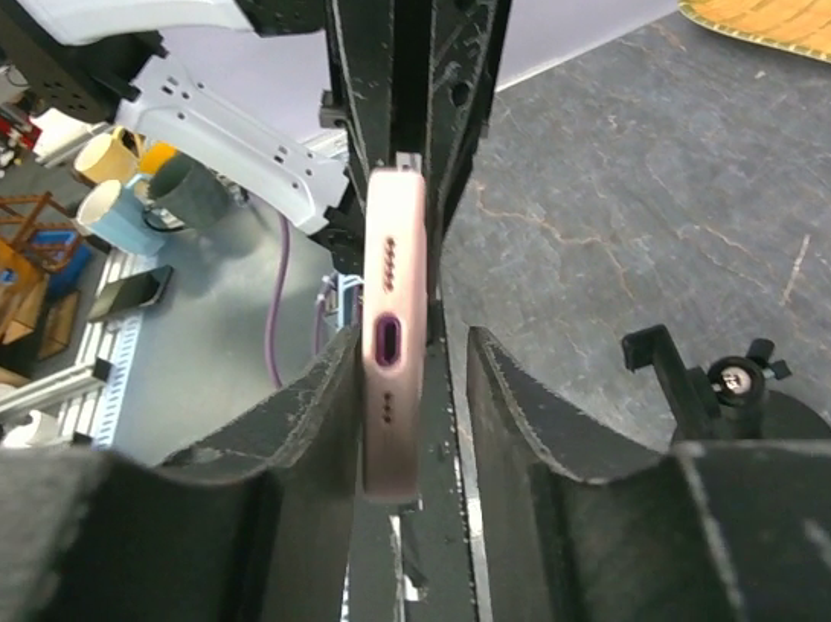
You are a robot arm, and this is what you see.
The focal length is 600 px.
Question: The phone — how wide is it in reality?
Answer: 0.5 inches

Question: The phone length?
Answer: 2.8 inches

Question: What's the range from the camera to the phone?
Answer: 4.9 inches

